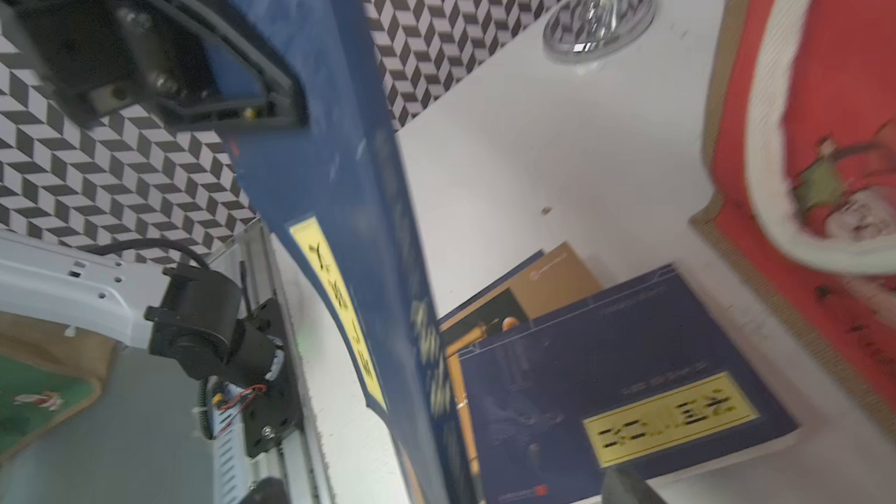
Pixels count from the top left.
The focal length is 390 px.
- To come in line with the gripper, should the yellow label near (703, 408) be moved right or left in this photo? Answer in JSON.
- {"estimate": "left"}
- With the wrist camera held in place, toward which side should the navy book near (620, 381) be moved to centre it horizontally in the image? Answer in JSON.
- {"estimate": "left"}
